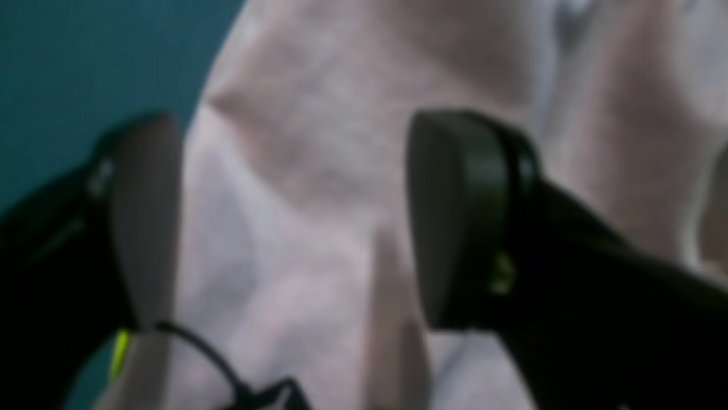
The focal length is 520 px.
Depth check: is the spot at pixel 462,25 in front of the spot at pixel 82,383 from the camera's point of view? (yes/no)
yes
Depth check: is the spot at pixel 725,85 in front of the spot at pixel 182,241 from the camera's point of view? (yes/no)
no
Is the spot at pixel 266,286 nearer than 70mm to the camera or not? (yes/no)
no
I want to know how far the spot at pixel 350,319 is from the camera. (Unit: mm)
146mm
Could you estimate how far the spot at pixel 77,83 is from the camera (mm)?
127mm
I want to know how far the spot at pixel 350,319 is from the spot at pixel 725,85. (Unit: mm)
121mm
